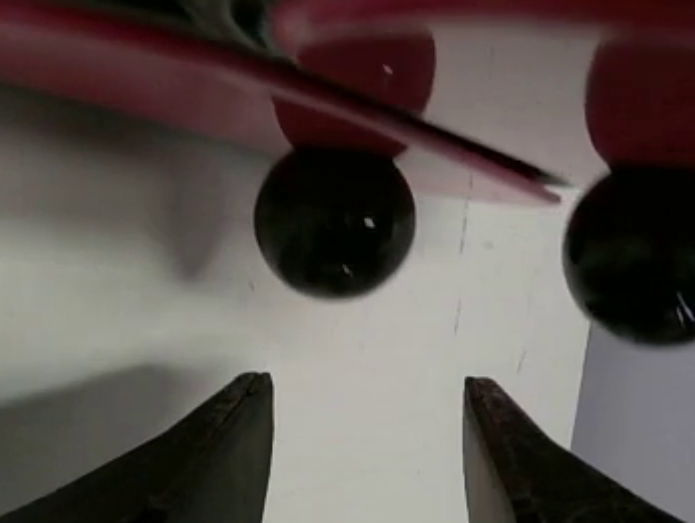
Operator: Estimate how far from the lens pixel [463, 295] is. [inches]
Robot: 12.5 inches
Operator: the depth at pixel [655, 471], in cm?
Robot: 57.3 centimeters
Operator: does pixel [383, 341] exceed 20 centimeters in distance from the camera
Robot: Yep
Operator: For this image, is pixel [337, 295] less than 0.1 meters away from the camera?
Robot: Nope
